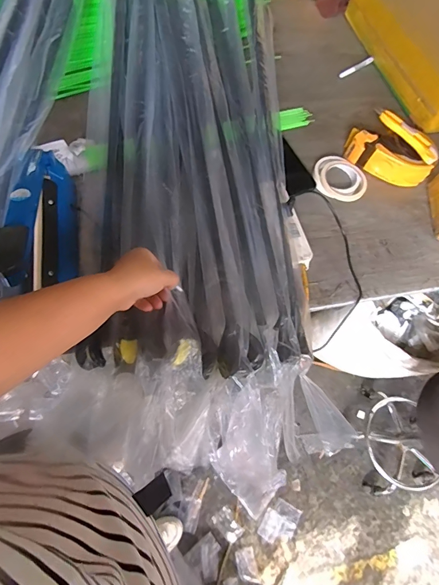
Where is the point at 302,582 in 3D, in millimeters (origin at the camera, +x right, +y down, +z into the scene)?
(245, 860, 1079)

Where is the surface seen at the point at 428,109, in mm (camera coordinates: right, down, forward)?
(444, -389, 776)

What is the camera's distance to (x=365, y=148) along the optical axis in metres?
0.71

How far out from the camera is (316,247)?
2.170ft

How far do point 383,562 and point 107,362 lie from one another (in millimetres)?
1157

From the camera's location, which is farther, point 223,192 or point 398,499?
point 398,499

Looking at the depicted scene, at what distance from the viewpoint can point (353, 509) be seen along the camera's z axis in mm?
1179

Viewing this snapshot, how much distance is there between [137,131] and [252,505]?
3.625 ft

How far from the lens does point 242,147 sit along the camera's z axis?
0.68m

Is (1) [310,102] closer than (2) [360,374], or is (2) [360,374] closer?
(1) [310,102]

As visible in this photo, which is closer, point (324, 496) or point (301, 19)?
point (301, 19)

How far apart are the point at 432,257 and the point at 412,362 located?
44.3 cm

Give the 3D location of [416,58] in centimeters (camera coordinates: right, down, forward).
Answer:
(42.9, -50.8, 79.2)

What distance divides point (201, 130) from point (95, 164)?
0.657 ft

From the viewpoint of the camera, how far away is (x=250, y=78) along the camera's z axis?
784mm

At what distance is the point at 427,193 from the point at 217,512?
3.471 ft

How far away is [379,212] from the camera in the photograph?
0.71 metres

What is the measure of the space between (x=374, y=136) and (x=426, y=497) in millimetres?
1162

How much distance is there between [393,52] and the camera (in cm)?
84.9

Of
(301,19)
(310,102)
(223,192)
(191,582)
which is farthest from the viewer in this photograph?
(191,582)

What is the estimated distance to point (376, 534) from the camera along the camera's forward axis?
45.28 inches

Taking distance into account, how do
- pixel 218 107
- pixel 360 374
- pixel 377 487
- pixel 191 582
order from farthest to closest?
pixel 360 374 > pixel 377 487 > pixel 191 582 > pixel 218 107

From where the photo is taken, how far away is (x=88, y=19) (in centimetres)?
80.7
